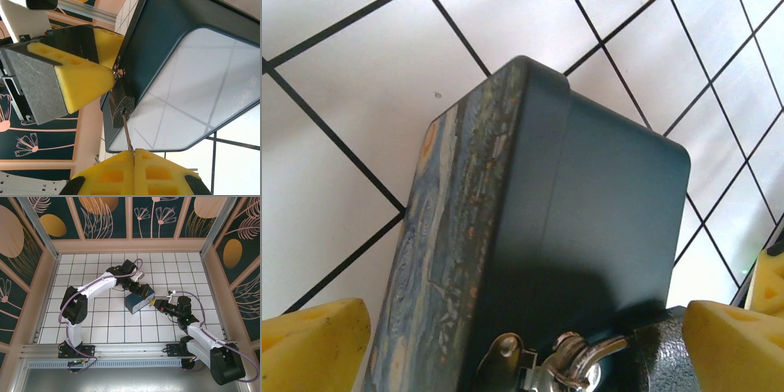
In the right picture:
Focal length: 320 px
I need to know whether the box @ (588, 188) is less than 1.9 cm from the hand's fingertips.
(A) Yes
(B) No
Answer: (B)
